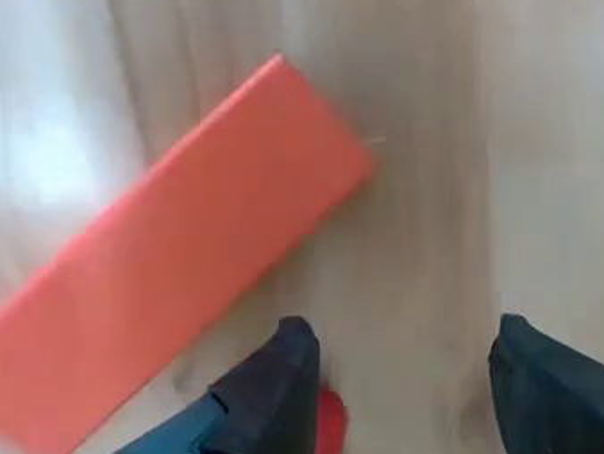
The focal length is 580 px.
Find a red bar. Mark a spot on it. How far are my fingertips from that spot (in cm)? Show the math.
Where the fingertips would meet: at (402, 348), depth ≈ 11.0 cm
Red bar: at (152, 263), depth ≈ 10.8 cm
Ahead = object depth − fingertip depth = 10.8 − 11.0 = -0.2 cm
Right of the fingertips ≈ -4.7 cm
Down from the fingertips ≈ -1.6 cm
Distance = √(ahead² + right² + down²) = √((-0.2)² + (-4.7)² + (-1.6)²) = 5.0 cm
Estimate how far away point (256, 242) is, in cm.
11.0
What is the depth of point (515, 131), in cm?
13.9
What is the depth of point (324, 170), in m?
0.11
